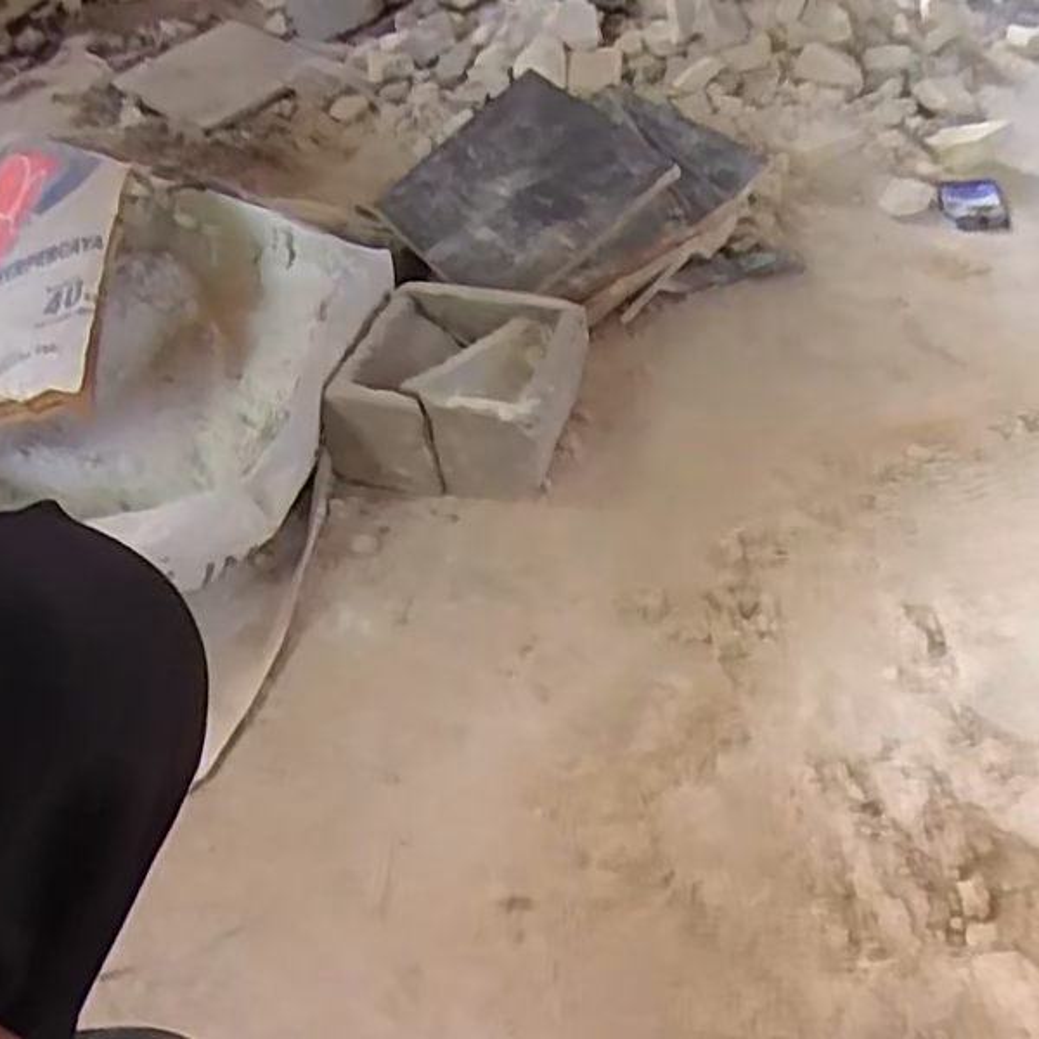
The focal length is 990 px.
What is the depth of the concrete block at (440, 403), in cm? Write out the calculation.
Endpoints: (325, 390), (579, 390)
True span: about 24.0 cm
Span in the image = 579 - 325 = 254 px
Depth = focal length * true span / span in the image = 990 * 24.0 / 254 = 93.5 cm
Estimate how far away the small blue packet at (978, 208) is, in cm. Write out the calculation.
Endpoints: (937, 205), (1007, 205)
True span: about 9.1 cm
Span in the image = 1007 - 937 = 70 px
Depth = focal length * true span / span in the image = 990 * 9.1 / 70 = 128.7 cm
